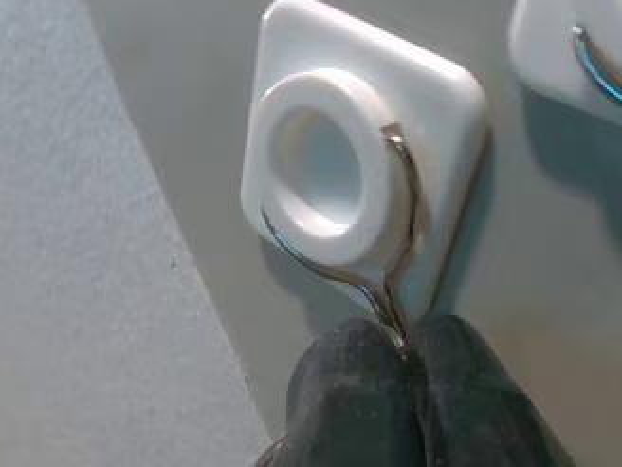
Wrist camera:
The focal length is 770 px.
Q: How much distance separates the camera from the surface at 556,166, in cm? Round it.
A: Looks like 9 cm.
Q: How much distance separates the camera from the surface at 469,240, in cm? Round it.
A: Looks like 11 cm.
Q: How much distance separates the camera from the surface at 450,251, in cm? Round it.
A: Looks like 11 cm.
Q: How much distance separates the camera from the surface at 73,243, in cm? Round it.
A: Looks like 19 cm.
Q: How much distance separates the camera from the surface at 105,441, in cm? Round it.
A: Looks like 21 cm.
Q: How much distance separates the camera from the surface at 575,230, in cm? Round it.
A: Looks like 9 cm.
